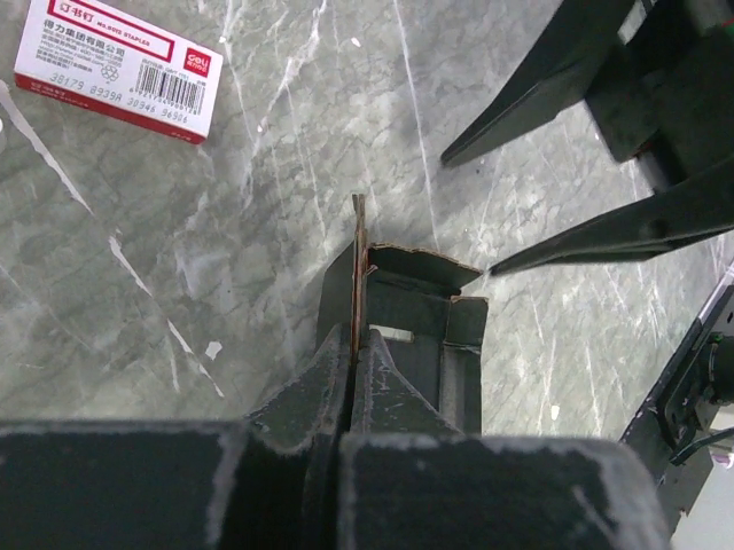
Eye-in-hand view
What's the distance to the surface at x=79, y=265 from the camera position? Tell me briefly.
19.6cm, roughly.

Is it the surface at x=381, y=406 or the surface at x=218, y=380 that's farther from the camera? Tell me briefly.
My answer is the surface at x=218, y=380.

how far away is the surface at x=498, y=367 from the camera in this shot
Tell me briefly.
Maybe 31.7cm.

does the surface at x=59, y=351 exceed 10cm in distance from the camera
yep

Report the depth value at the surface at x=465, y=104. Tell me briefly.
Around 31.3cm.

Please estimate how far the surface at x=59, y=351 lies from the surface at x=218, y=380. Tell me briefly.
Approximately 6.3cm.

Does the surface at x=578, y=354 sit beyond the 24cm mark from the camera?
yep

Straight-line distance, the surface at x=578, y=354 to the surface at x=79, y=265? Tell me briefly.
My estimate is 32.3cm.

